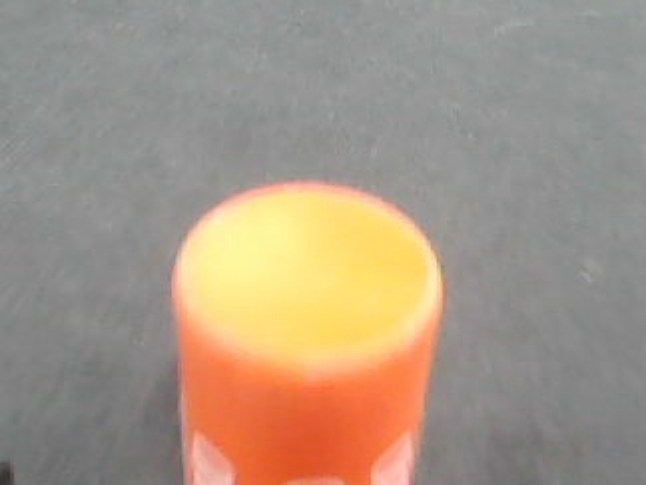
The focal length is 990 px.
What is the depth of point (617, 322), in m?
0.264
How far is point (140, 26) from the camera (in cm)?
34.8
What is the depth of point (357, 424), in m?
0.150
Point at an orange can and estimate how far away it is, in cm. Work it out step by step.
Position in the image: (306, 286)
Edges: (182, 413), (421, 413)
Size in pixels = 421 - 182 = 239 px
Real size ≈ 3.9 cm
Distance = focal length * real size / size in pixels = 990 * 3.9 / 239 = 16.2 cm
